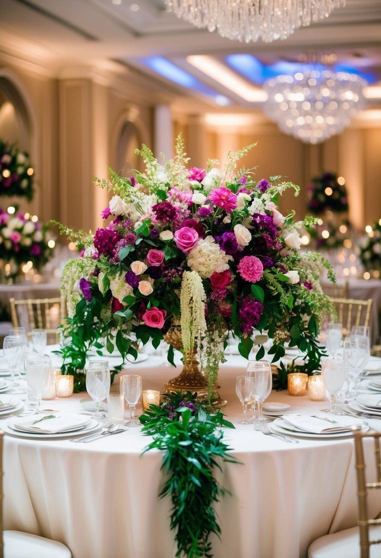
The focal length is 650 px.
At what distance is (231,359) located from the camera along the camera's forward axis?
324cm

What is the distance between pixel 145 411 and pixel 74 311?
60cm

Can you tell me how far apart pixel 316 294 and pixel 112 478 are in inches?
40.5

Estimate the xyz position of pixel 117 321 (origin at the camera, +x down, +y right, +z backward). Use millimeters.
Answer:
(151, -258, -2311)

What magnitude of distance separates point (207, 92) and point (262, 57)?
130 cm

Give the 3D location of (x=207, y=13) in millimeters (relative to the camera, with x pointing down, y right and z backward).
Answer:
(-1737, 108, -4246)

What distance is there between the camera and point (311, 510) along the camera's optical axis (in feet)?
6.41

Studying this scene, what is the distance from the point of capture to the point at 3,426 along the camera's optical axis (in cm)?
213

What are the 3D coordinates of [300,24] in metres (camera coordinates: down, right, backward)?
(-1.70, 0.73, -4.32)

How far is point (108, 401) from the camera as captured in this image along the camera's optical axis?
219 centimetres

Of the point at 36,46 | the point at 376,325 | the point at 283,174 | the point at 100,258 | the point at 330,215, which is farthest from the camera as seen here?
the point at 283,174

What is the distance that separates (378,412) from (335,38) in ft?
17.7

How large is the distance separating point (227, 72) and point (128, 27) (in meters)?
3.68

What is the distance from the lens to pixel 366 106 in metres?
8.80

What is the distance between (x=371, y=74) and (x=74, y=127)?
4945 mm

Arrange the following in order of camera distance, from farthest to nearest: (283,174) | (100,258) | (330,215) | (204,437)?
1. (283,174)
2. (330,215)
3. (100,258)
4. (204,437)

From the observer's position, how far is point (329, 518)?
6.61 feet

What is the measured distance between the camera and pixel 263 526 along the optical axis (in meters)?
1.91

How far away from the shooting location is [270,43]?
22.7ft

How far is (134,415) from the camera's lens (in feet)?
7.46

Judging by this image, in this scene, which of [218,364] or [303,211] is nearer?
[218,364]

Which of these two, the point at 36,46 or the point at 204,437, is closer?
the point at 204,437

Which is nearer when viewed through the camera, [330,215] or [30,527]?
[30,527]
